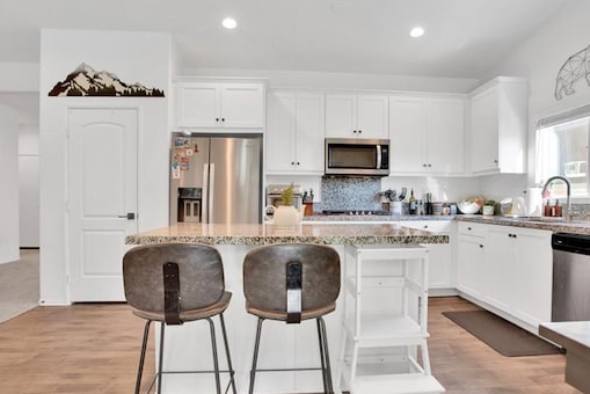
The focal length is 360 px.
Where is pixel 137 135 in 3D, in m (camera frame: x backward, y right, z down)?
(-3.90, -1.67, -0.66)

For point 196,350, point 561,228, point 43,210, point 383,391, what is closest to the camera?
point 383,391

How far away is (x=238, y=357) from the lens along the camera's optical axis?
2037 millimetres

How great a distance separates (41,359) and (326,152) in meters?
3.22

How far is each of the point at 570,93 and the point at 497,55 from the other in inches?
47.1

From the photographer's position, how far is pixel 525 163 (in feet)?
12.7

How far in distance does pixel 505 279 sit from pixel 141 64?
4198 millimetres

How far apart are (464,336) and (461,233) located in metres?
1.38

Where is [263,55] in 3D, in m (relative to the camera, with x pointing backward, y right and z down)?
(-4.32, -0.36, -1.68)

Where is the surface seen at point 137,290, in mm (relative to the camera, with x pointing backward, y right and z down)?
(-1591, -690, 411)

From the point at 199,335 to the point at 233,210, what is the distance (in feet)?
6.36

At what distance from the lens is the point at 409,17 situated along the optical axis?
3.70 metres

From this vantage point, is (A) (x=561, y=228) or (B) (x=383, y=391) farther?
(A) (x=561, y=228)

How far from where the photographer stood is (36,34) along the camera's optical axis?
394 centimetres

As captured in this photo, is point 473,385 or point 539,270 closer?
point 473,385

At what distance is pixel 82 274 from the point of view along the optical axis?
386 cm

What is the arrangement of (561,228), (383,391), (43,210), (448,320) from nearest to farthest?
(383,391) → (561,228) → (448,320) → (43,210)

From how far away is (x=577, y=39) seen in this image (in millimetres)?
3305

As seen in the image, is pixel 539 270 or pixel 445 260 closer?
pixel 539 270

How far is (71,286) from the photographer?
3853 millimetres

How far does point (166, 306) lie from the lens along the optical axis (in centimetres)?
157

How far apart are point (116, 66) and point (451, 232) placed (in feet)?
13.4

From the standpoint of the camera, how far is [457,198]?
4708 millimetres
